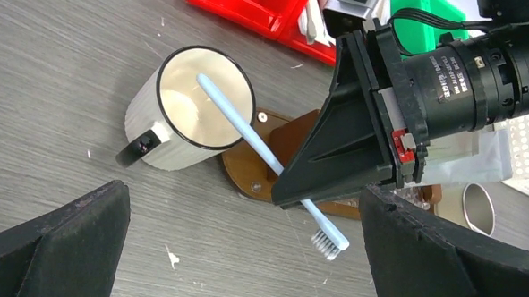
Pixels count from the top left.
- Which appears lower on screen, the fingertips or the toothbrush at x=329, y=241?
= the toothbrush at x=329, y=241
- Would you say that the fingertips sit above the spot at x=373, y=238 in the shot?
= yes
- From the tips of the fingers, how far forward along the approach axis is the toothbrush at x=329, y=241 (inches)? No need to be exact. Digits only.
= 1
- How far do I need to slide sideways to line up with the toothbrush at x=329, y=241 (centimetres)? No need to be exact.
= right 5
